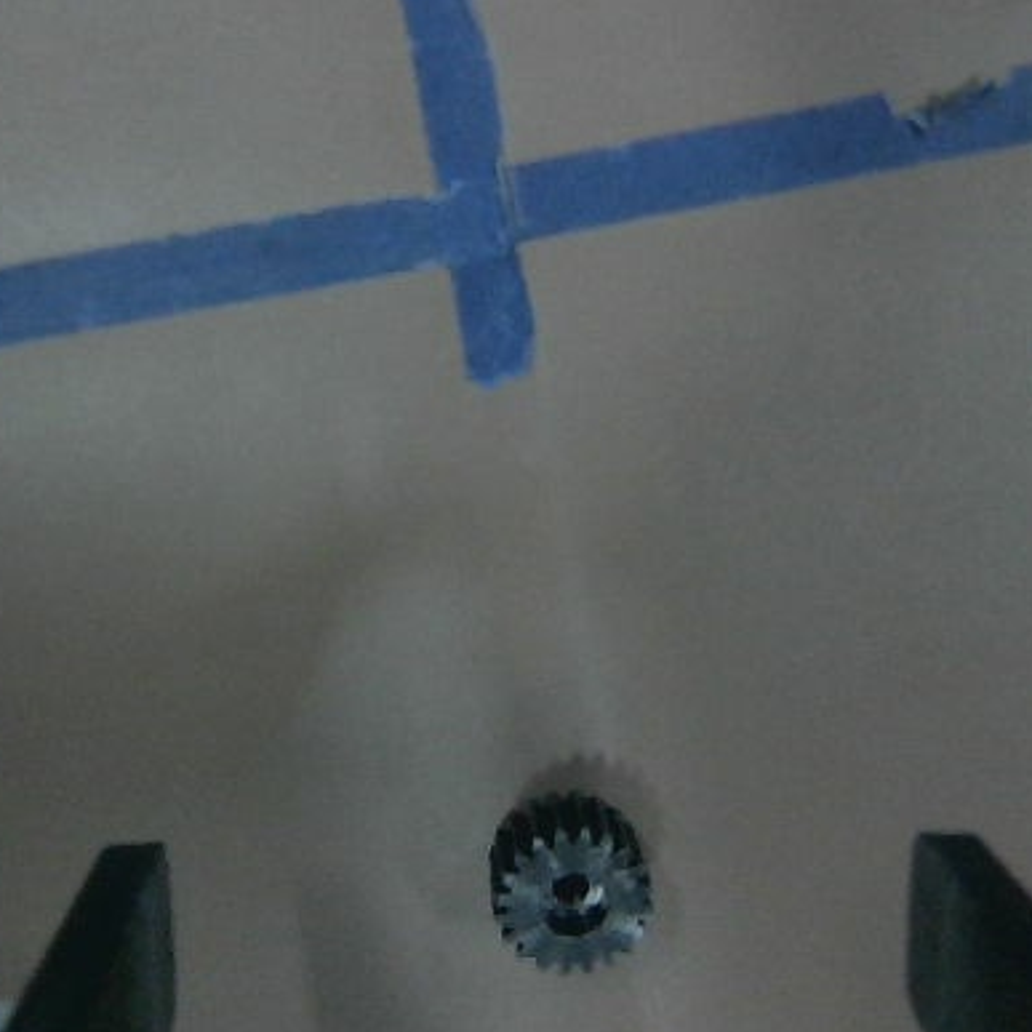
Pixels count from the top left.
Q1. How wide is the gear, for grasping purposes (centimeters)? No need to be exact. Spell it out.
A1. Two centimetres.

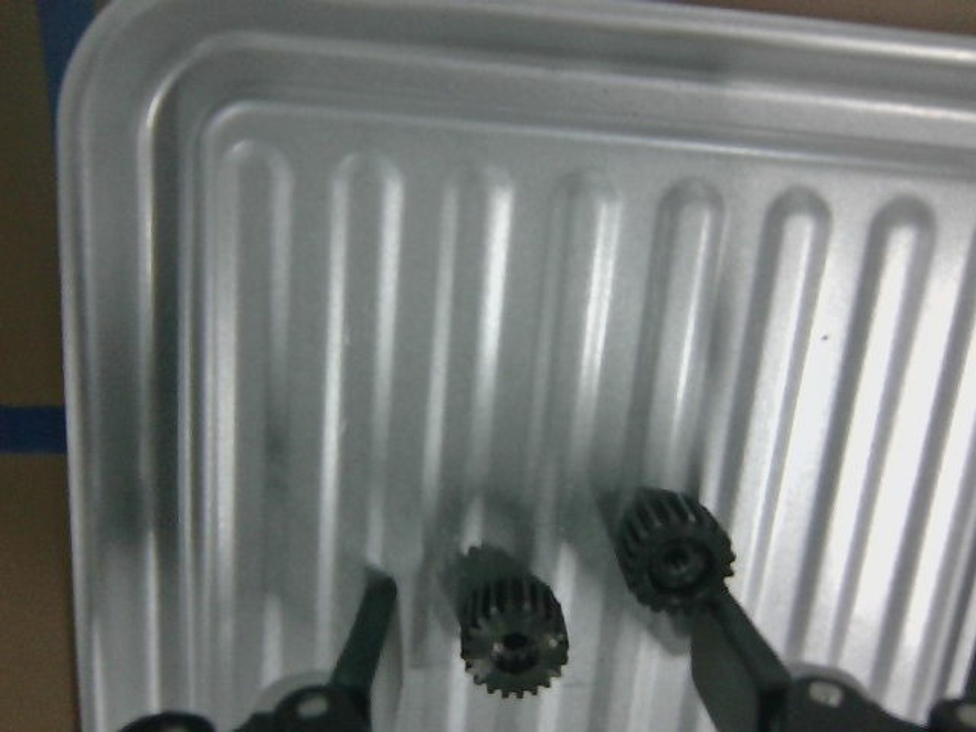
Q2. How wide is the small dark toothed bearing gear located at x=676, y=557, for grasping purposes (centimeters)? No need to be exact. Spell it out.
A2. Two centimetres.

